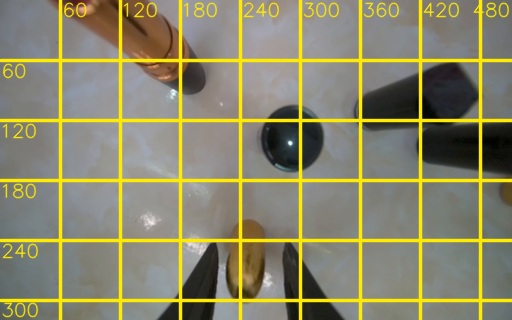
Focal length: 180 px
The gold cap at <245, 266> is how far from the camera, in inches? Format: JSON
{"result_in": 2.9}
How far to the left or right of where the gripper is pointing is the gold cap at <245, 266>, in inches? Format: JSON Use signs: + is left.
{"left_in": 0.1}
